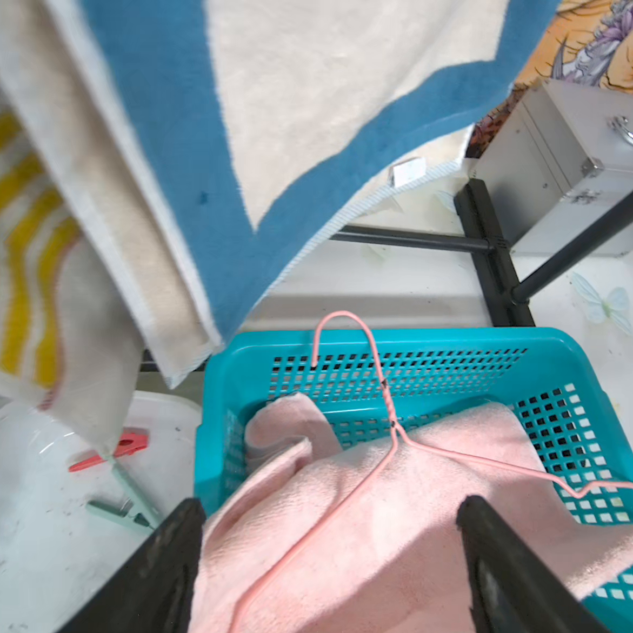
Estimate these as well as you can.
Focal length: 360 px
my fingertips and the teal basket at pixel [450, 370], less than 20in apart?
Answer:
yes
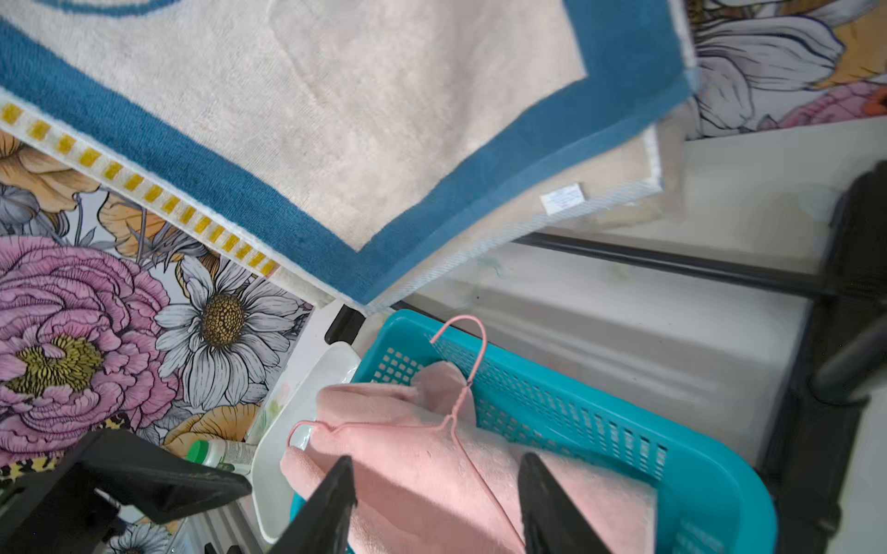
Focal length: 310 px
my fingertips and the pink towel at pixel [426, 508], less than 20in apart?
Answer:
yes
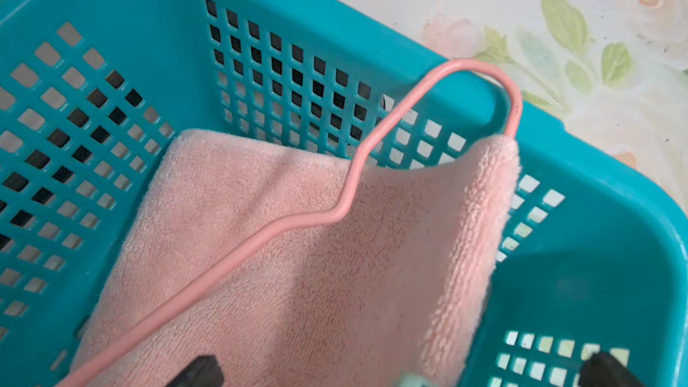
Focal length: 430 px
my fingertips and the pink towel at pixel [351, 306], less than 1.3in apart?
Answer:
no
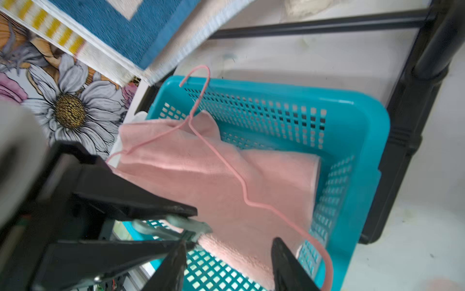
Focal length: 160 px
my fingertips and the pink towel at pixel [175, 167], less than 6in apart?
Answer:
no
